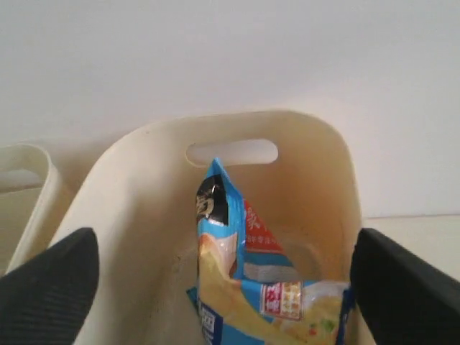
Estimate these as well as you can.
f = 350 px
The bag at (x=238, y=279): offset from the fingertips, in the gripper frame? 0.2 in right, then 2.0 in down, then 1.8 in forward
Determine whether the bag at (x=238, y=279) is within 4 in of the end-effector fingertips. yes
